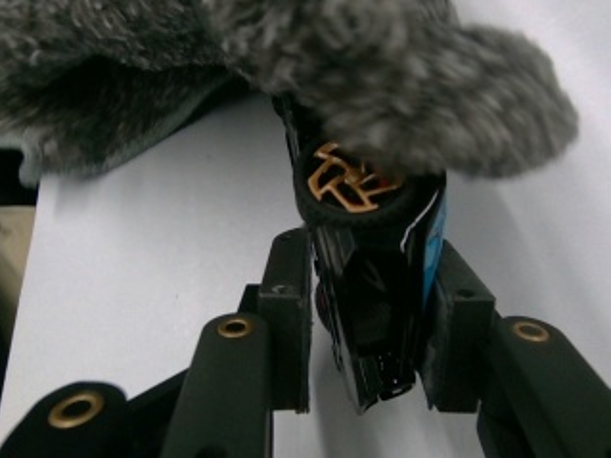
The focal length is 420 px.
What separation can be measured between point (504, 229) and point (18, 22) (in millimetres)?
174

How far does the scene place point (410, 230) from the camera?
0.063 meters

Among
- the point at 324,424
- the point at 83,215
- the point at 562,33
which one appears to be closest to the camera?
the point at 324,424

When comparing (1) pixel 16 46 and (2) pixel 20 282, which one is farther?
(2) pixel 20 282

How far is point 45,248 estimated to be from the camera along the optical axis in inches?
6.02

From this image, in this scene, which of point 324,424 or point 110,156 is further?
point 110,156

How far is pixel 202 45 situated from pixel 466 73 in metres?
0.099

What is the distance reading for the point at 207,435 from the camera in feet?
0.152

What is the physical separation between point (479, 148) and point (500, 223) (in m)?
0.087

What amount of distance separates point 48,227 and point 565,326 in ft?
0.592

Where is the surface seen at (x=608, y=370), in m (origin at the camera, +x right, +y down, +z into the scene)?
(0.086, 0.040, 0.115)

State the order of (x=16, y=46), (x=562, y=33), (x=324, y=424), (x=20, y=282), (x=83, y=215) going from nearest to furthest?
(x=324, y=424) → (x=16, y=46) → (x=83, y=215) → (x=562, y=33) → (x=20, y=282)

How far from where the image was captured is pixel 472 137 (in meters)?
0.060

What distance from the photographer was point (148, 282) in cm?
14.2

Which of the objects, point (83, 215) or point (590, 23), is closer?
point (83, 215)

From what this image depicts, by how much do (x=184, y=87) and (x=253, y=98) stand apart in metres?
0.029

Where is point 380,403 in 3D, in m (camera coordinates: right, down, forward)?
(0.021, 0.049, 0.117)

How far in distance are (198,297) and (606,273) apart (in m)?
0.132

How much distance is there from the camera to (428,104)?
0.054m

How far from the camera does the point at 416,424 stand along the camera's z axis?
113 millimetres

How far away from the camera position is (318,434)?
11.4 cm

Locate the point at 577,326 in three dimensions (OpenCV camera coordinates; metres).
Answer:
(0.082, 0.029, 0.122)

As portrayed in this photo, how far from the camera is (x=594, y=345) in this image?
11.9 cm
